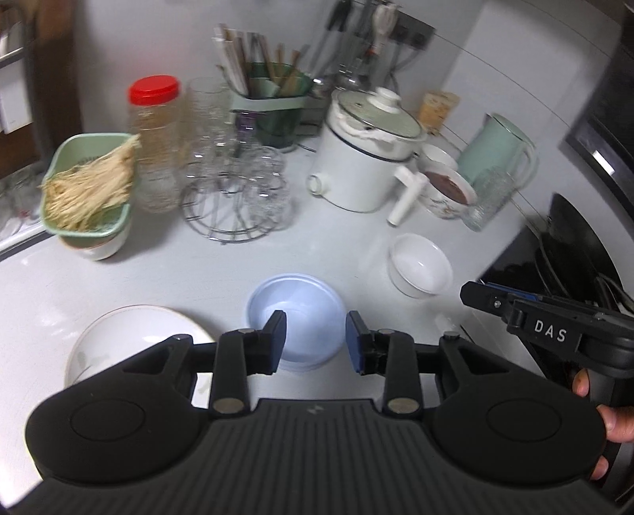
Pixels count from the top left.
Query: How do the spot at column 106, row 254 and the spot at column 468, row 243 compare, which is closer to the camera?
Result: the spot at column 106, row 254
Query: How far into the scene is the pale blue bowl at column 295, row 313, counting from the camera? Roughly is fine.
Result: 389 mm
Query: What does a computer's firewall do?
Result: Filters network traffic
Query: Given the white bowl at column 419, row 264 and the white plate at column 130, row 341, return the one closer to the camera.
Result: the white plate
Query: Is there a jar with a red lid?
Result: Yes, a clear jar with a red lid stands on the counter.
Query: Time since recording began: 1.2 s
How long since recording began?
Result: 1.2 s
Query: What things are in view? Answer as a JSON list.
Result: ["white plate", "pale blue bowl", "white bowl", "green basket", "red-lidded jar", "wire rack with glasses", "utensil holder", "white lidded pot", "green pitcher", "black gripper"]
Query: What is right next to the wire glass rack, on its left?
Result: The clear jar with a red lid
